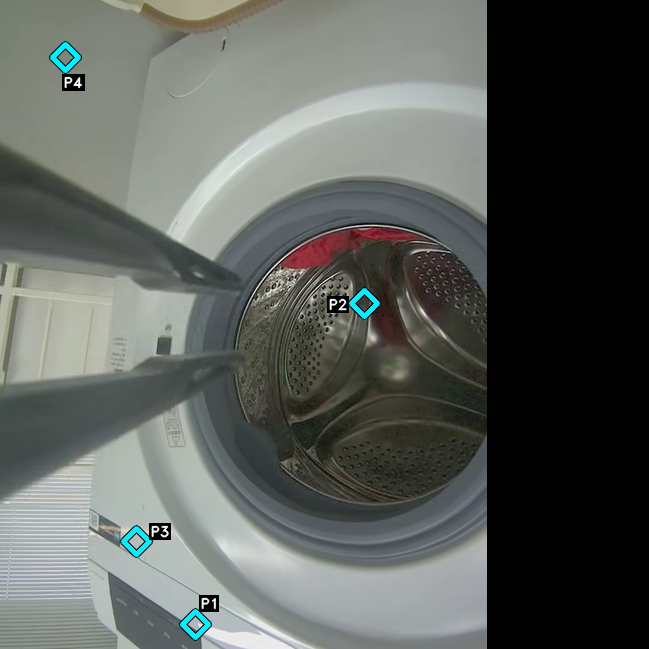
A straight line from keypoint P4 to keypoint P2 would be 0.696 meters long.
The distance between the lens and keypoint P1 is 0.333 meters.
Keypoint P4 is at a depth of 0.564 meters.
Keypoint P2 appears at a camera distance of 0.676 meters.
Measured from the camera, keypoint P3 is 0.389 meters away.
